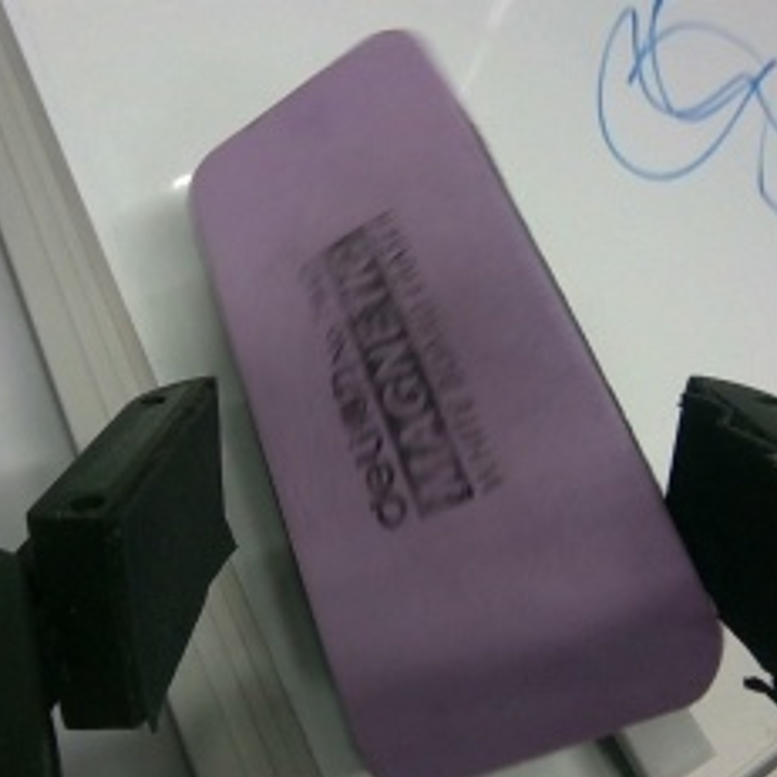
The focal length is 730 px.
[INFO] camera depth of the purple eraser (meters): 0.097
[INFO] grip width for the purple eraser (meters): 0.049
